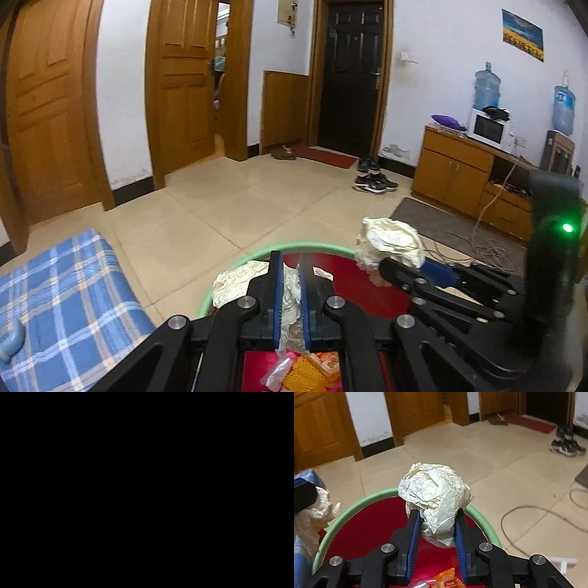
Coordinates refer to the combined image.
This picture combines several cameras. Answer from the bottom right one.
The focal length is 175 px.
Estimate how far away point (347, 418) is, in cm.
144.6
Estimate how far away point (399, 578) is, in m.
0.07
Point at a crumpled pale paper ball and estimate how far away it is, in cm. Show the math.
Location: (433, 488)
Endpoints: (421, 529), (445, 465)
Size in pixels = √((445 - 421)² + (529 - 465)²) = 68 px
Physical size ≈ 4.7 cm
Distance from the camera = focal length · physical size / size in pixels = 175 · 4.7 / 68 = 12.1 cm
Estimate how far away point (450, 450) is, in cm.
159.6
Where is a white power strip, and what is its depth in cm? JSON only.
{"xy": [563, 561], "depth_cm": 50.3}
